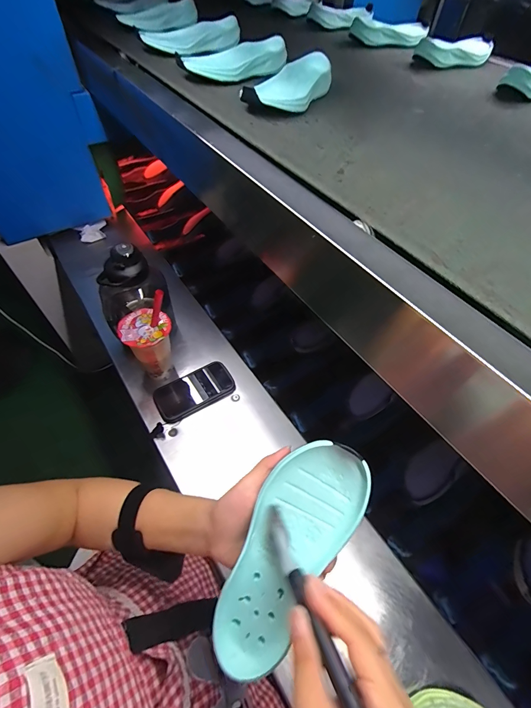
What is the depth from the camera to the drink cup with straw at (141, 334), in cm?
62.0
